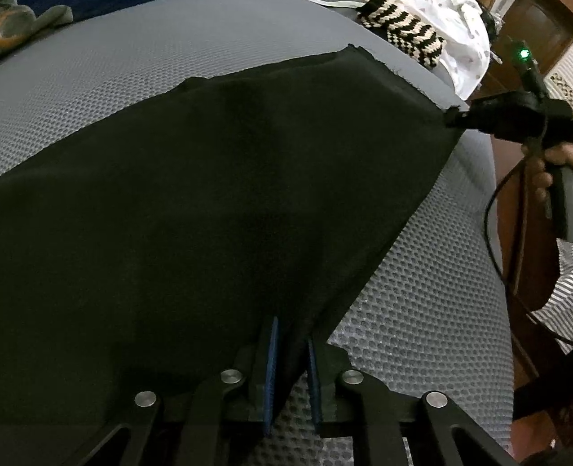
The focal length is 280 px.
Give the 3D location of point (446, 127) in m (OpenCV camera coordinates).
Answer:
(0.192, -0.130, 0.280)

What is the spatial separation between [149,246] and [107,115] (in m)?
0.131

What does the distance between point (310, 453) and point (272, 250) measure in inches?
4.08

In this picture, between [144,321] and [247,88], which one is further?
[247,88]

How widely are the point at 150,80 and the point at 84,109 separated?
6.4cm

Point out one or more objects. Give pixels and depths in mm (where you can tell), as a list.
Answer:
- black pants (179, 216): 133 mm
- grey mesh bed (430, 320)

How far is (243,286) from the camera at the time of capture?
12.5 centimetres

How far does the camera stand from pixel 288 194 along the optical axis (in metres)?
0.154

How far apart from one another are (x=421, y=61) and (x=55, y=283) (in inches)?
32.20

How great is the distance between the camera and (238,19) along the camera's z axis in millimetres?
309

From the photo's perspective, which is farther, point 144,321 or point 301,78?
point 301,78

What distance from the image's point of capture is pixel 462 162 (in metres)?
0.258

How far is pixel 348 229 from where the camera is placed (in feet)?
0.503

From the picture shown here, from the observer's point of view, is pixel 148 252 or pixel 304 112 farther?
pixel 304 112

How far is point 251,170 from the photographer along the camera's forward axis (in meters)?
0.158

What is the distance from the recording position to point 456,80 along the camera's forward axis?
2.242 ft

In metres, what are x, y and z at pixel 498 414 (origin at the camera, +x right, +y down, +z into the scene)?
(0.159, 0.132, 0.127)

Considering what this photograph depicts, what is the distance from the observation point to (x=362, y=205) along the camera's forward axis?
16.7 cm
